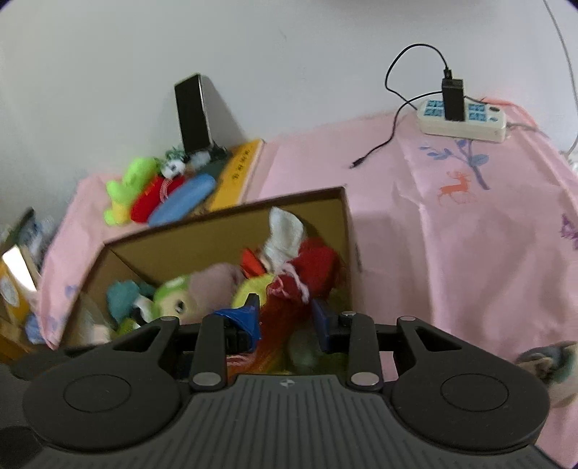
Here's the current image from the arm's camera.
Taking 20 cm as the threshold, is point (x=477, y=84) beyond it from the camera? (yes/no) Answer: yes
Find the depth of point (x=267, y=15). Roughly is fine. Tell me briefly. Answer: 36 cm.
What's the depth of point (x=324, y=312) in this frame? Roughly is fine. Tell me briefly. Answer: Somewhere near 11 cm.
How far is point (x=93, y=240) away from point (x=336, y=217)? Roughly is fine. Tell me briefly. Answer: Roughly 63 cm in a straight line.
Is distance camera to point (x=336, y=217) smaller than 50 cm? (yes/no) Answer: yes
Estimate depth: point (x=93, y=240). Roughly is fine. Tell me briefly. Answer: Somewhere near 55 cm.
